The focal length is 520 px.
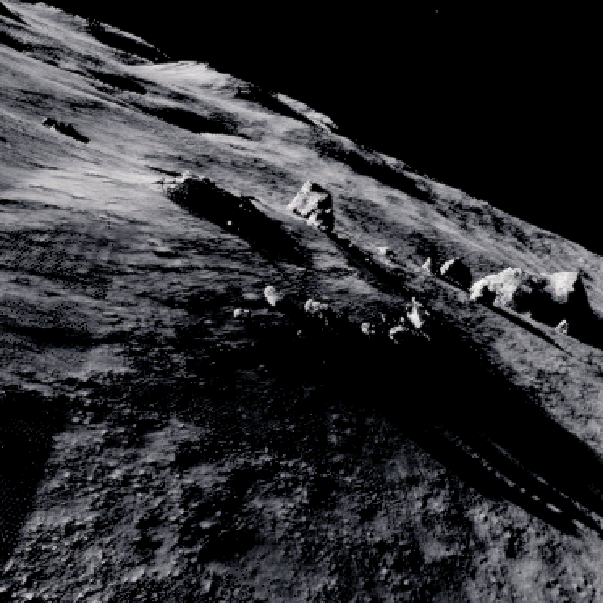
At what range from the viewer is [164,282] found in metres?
15.4

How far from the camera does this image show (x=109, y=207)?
18.0 metres

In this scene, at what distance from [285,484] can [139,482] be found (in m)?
3.17

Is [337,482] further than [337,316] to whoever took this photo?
No

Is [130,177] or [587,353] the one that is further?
[587,353]

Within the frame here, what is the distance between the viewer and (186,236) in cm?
1873

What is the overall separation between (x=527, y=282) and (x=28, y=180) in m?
50.9

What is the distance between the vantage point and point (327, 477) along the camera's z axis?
11.6 meters

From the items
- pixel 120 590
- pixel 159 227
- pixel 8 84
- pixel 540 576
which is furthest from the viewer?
pixel 8 84

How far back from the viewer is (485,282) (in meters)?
55.1

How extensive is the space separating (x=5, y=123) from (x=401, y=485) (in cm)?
2233

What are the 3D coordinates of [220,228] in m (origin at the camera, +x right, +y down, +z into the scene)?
(-3.32, -3.03, 21.36)

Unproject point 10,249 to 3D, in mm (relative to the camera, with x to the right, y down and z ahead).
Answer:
(-7267, -1310, 12997)

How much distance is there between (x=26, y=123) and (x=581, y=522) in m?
28.5

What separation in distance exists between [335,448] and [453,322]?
59.2 feet

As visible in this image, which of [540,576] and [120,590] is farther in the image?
[540,576]

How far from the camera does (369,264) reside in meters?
30.7

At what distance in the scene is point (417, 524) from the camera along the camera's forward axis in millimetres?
11747

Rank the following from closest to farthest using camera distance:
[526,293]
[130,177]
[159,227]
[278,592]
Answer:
[278,592] → [159,227] → [130,177] → [526,293]

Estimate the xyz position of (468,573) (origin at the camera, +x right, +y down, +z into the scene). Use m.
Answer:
(3.52, 5.70, 11.04)

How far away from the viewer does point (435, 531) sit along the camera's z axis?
11858 mm

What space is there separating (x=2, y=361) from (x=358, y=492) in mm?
7728

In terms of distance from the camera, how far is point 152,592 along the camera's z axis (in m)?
6.80
